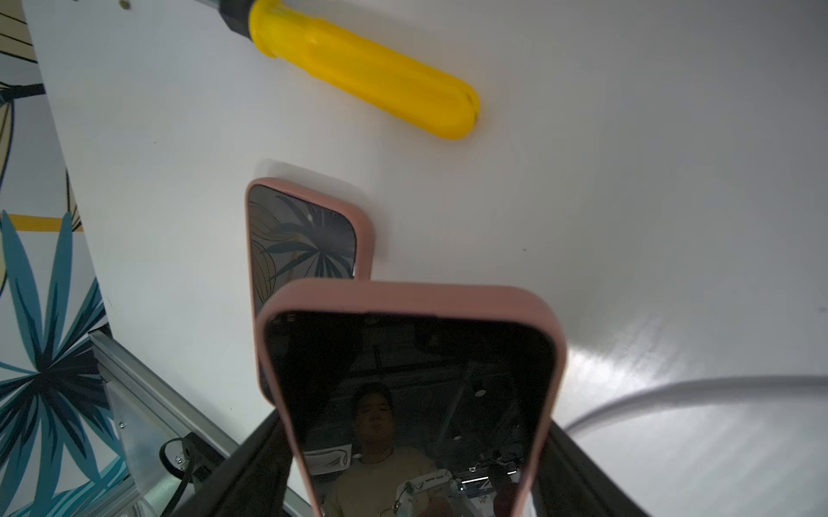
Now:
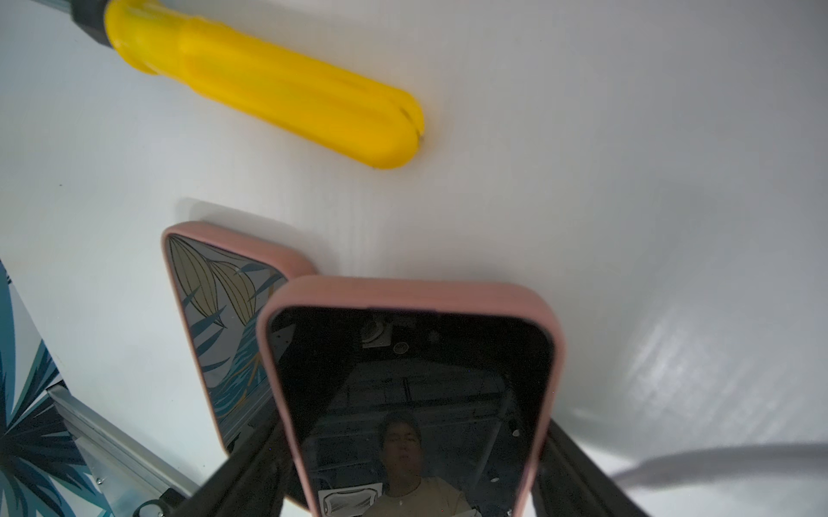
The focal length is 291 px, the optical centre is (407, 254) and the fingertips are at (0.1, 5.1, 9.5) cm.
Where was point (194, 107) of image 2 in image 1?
[292, 84]
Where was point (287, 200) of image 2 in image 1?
[357, 164]
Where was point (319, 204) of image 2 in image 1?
[385, 167]
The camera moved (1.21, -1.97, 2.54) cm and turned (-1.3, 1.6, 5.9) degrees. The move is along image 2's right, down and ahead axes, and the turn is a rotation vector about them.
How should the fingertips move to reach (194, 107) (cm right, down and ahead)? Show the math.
In image 1: (292, 84)
Lens distortion: small
Without the rotation = (292, 84) rotated by (1.3, -1.6, -5.9) degrees = (263, 86)
Shift in x = 263 - 194 = 69 px
Pixels from centre = 263 - 407 = -144 px
Depth = (focal length · move right - pixels from centre · move ahead) / shift = (291 · 1.21 - (-144) · 2.54) / 69 = (352.11 - (-365.76)) / 69 = 717.87 / 69 = 10.4 cm
Right of the camera ≈ -7.6 cm
Down from the camera ≈ -4.9 cm
From the fingertips = (right, down, depth) - fingertips = (-7.6, -4.9, 10.4) - (0.1, 5.1, 9.5) = (-7.7, -10.0, 0.9) cm
Between the fingers? no
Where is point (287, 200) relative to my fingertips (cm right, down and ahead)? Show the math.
In image 1: (357, 164)
Lens distortion: small
Without the rotation = (357, 164) rotated by (1.3, -1.6, -5.9) degrees = (339, 162)
Shift in x = 339 - 287 = 52 px
Pixels from centre = 339 - 407 = -68 px
Depth = (focal length · move right - pixels from centre · move ahead) / shift = (291 · 1.21 - (-68) · 2.54) / 52 = (352.11 - (-172.72)) / 52 = 524.83 / 52 = 10.1 cm
Right of the camera ≈ -4.2 cm
Down from the camera ≈ -1.7 cm
From the fingertips = (right, down, depth) - fingertips = (-4.2, -1.7, 10.1) - (0.1, 5.1, 9.5) = (-4.3, -6.8, 0.6) cm
Between the fingers? no
